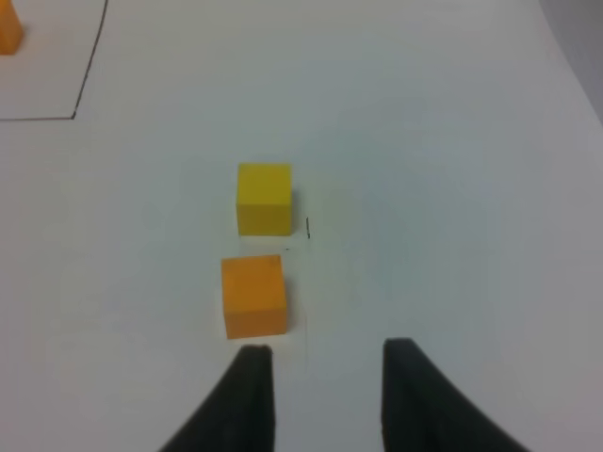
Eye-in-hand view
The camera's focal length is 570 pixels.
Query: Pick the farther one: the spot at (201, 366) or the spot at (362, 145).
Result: spot at (362, 145)
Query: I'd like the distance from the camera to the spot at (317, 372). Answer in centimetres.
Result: 36.2
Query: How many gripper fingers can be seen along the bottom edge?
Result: Two fingers.
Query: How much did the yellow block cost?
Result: Can't tell from the photo.
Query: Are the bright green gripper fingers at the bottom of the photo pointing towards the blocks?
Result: The gripper fingers at the bottom are black, not green.
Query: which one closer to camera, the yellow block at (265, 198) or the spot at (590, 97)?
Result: yellow block at (265, 198)
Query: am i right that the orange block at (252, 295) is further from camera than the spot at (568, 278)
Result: no
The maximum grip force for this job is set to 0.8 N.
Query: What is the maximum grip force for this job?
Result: 0.8 N
